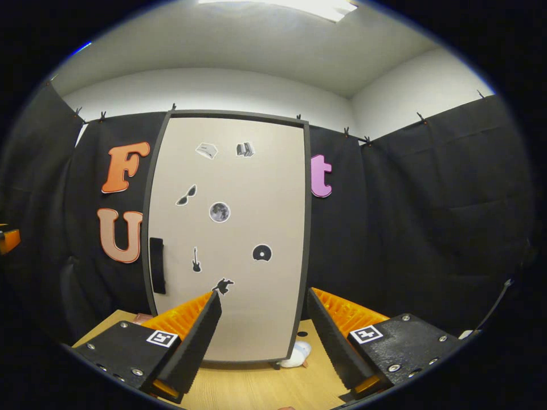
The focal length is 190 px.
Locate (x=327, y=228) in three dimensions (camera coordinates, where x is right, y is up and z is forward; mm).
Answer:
(320, -155, 1028)

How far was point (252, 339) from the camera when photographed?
0.368 metres

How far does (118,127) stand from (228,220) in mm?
1042

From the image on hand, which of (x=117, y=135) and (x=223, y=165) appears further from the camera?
(x=117, y=135)

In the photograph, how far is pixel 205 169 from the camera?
1.288ft

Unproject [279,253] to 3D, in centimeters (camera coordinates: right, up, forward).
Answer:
(1.5, -12.8, 41.0)

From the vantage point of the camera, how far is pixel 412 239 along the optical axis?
0.812 metres

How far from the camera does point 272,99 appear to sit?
4.448 ft

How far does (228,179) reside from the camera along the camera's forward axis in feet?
1.324

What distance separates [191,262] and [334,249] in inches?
34.84

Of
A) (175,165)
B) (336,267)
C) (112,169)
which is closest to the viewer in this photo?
(175,165)

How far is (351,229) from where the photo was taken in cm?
109.6

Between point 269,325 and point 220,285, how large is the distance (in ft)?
0.618

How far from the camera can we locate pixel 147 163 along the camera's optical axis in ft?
2.476

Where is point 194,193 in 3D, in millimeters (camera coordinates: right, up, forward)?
(-176, 29, 380)

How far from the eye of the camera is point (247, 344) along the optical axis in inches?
14.28

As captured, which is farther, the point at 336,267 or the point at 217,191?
the point at 336,267

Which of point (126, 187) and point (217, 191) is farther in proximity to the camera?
point (126, 187)

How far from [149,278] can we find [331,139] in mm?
1251

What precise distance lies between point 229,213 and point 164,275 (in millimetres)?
231

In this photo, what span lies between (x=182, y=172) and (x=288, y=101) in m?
1.469

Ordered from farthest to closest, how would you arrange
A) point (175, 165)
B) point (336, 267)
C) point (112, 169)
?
point (336, 267) > point (112, 169) > point (175, 165)

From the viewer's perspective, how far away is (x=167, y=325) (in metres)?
0.074
